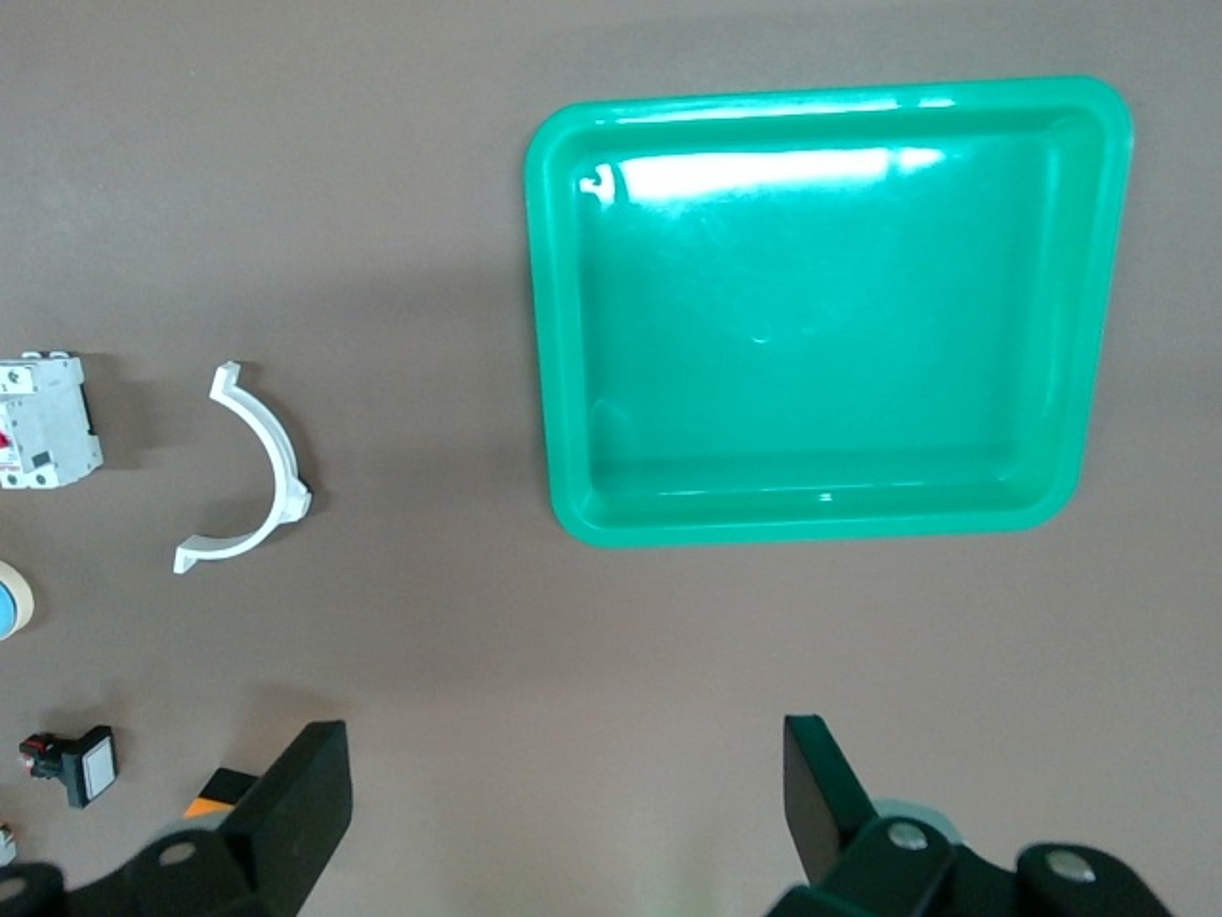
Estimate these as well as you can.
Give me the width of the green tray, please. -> 33.1 centimeters
